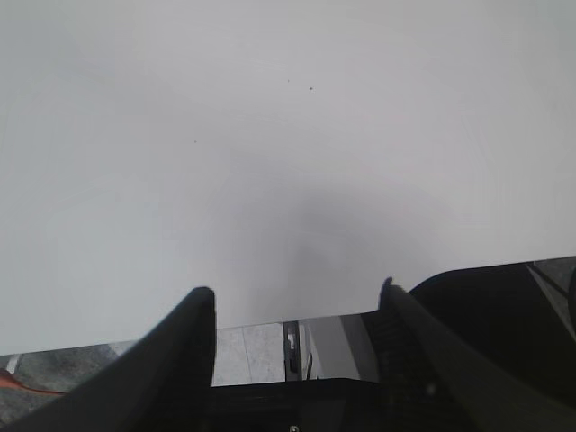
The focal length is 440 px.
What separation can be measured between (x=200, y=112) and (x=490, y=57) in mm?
184

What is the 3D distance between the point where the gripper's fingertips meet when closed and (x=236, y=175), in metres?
0.178

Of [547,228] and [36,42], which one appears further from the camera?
[547,228]

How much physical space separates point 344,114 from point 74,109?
0.551 feet

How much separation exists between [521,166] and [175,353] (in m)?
0.278

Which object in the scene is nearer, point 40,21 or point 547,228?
point 40,21

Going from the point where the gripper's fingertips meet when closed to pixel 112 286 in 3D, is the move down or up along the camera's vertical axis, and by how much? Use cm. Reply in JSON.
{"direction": "down", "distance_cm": 2.6}

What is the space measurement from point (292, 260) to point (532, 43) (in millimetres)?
205

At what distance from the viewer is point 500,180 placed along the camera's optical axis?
29.6cm

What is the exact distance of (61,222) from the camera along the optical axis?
0.291m

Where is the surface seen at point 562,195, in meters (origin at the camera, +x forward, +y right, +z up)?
(0.300, 0.185, 0.004)

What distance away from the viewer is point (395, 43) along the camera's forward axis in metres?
0.274

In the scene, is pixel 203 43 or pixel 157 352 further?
pixel 203 43

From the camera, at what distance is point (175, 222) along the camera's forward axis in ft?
0.961

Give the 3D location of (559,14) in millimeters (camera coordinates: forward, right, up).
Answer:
(274, 167, 115)

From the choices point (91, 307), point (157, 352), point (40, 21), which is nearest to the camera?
point (157, 352)

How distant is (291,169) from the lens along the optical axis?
0.288m

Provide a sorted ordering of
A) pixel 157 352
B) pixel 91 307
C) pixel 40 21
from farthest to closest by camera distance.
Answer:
pixel 91 307
pixel 40 21
pixel 157 352

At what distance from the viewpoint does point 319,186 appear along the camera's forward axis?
0.292m

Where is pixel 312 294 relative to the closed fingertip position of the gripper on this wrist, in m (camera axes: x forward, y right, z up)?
(0.187, 0.015, -0.033)

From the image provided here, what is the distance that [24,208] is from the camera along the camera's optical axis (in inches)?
11.34

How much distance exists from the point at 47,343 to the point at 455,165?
0.994ft

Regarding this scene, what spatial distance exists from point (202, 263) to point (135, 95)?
11.6cm

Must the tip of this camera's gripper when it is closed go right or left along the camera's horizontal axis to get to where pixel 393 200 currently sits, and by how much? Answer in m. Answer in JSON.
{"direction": "right", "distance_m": 0.068}

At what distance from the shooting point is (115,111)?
10.89 inches

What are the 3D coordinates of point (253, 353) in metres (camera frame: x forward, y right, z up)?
(0.977, -0.077, -0.334)

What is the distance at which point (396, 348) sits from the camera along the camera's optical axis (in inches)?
4.03
